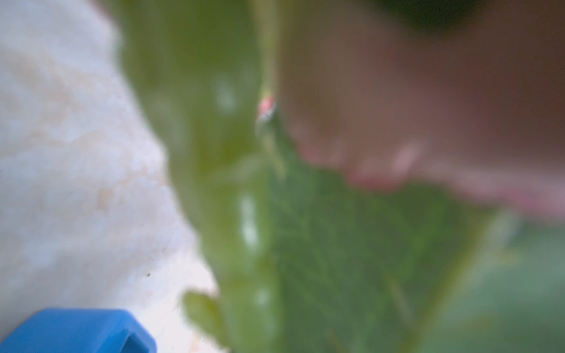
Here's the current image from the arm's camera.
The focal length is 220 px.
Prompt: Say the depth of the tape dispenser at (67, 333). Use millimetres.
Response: It's about 105 mm away.

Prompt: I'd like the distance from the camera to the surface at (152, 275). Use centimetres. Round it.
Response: It's roughly 21 cm from the lens.

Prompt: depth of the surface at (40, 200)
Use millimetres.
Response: Somewhere near 124 mm.

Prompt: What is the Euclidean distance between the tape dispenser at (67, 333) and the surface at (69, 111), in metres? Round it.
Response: Just about 0.13 m.

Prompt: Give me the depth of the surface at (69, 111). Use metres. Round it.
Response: Close to 0.15 m.

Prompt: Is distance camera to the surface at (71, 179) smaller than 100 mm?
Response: No

